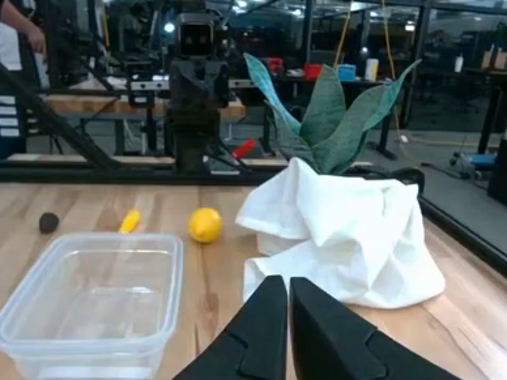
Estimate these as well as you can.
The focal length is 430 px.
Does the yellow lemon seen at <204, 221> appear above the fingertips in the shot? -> Yes.
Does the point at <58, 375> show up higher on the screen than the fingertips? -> No.
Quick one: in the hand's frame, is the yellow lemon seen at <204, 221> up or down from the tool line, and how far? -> Shift 0.123 meters down.
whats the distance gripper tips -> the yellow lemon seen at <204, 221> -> That's about 0.411 meters.
